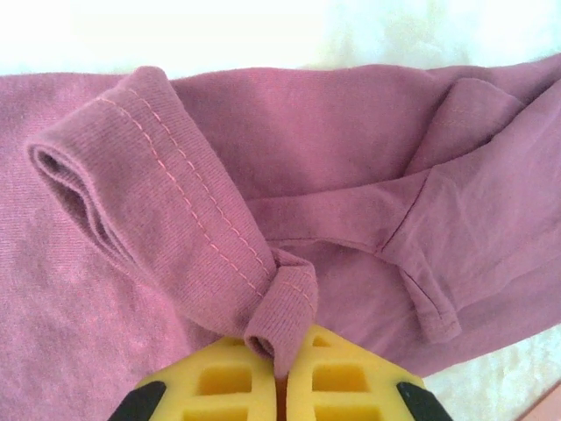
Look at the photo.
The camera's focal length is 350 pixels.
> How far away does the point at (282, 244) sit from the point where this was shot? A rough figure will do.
~14 cm
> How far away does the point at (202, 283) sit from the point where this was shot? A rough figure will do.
~7 cm
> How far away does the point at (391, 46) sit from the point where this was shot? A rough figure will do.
~15 cm
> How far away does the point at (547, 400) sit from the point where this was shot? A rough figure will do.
~27 cm
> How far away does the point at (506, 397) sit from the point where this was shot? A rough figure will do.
~25 cm
